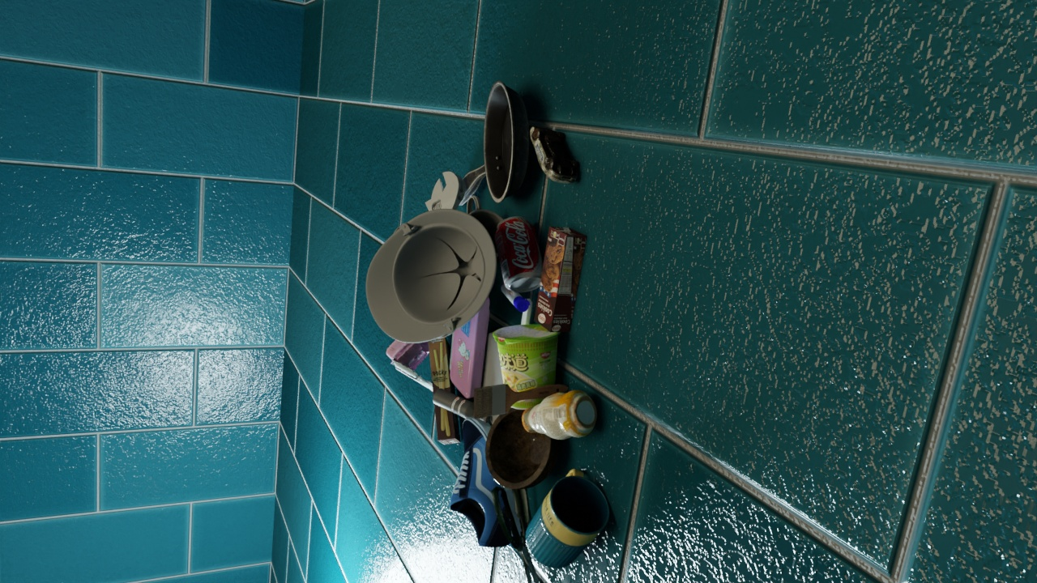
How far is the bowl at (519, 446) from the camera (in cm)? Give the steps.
Edges: (517, 410), (517, 489)
Real size parallel to the image plane ≈ 11.7 cm
Apparent size = 489 - 410 = 79 px
Focal length ≈ 740 px
Distance = focal length · real size / apparent size = 740 · 11.7 / 79 = 109.6 cm
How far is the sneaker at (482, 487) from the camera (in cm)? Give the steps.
Edges: (463, 420), (507, 545)
Real size parallel to the image plane ≈ 21.9 cm
Apparent size = √((507 - 463)² + (545 - 420)²) = 133 px
Distance = focal length · real size / apparent size = 740 · 21.9 / 133 = 121.8 cm
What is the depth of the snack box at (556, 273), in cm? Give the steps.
Edges: (568, 227), (549, 330)
Real size parallel to the image plane ≈ 14.8 cm
Apparent size = √((568 - 549)² + (330 - 227)²) = 105 px
Distance = focal length · real size / apparent size = 740 · 14.8 / 105 = 104.3 cm
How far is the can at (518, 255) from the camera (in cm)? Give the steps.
Edges: (511, 217), (526, 293)
Real size parallel to the image plane ≈ 11.8 cm
Apparent size = √((526 - 511)² + (293 - 217)²) = 77 px
Distance = focal length · real size / apparent size = 740 · 11.8 / 77 = 113.4 cm
